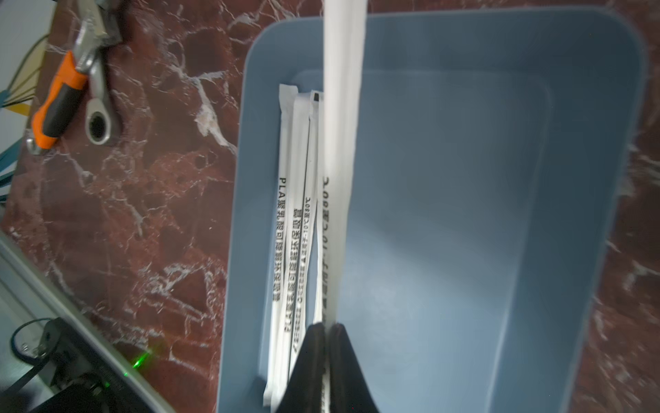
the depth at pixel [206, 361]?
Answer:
Close to 20.9 cm.
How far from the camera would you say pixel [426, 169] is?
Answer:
It's roughly 15.1 cm from the lens.
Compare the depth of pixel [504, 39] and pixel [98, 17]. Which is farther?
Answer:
Pixel [98, 17] sits farther back.
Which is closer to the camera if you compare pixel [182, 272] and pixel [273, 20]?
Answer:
The closer one is pixel [273, 20].
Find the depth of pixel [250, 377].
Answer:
Depth: 18.5 cm.
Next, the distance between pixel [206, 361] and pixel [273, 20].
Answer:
Just about 27.3 cm.
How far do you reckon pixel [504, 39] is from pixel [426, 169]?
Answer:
Somewhere around 7.1 cm.
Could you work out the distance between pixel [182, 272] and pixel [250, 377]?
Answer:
Around 10.3 cm, point to point.
